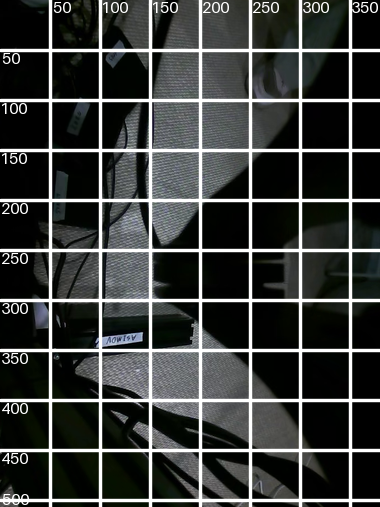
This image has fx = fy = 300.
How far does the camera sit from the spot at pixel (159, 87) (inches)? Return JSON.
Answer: {"estimate_in": 25.4}
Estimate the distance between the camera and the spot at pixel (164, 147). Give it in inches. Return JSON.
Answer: {"estimate_in": 26.0}
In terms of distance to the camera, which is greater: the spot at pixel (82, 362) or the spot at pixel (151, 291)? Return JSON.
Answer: {"estimate": "spot at pixel (151, 291)"}
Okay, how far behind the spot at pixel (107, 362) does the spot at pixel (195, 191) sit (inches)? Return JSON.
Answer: {"estimate_in": 4.7}
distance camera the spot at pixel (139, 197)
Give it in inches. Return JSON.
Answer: {"estimate_in": 25.0}
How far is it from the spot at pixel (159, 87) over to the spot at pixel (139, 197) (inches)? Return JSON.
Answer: {"estimate_in": 9.6}
